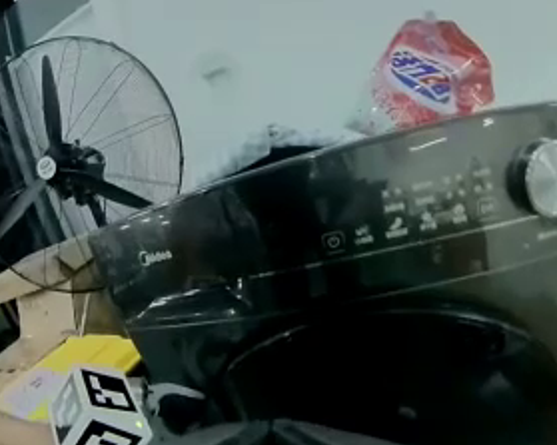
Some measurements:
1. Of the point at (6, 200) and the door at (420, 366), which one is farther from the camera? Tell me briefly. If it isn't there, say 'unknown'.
The point at (6, 200) is farther.
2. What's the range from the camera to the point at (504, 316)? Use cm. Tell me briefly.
Roughly 25.0 cm.
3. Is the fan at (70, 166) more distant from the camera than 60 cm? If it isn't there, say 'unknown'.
yes
